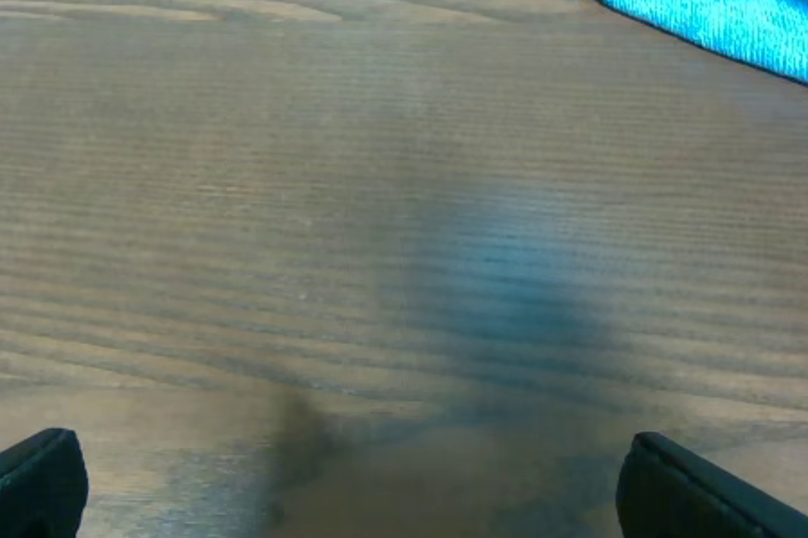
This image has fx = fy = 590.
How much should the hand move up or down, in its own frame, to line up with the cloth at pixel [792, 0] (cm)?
6.0 cm up
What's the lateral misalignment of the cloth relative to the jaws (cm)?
20.1 cm right
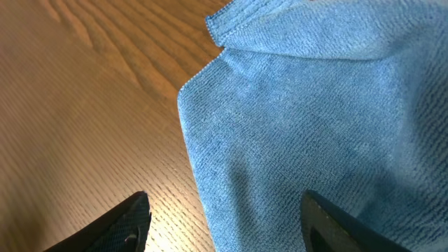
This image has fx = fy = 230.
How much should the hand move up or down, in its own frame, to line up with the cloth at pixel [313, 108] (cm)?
1.7 cm up
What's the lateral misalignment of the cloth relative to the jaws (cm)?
6.2 cm right
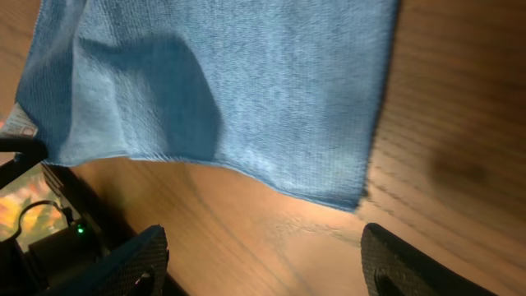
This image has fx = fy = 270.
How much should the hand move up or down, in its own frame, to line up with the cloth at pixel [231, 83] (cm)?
4.0 cm up
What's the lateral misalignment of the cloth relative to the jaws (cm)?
1.7 cm left
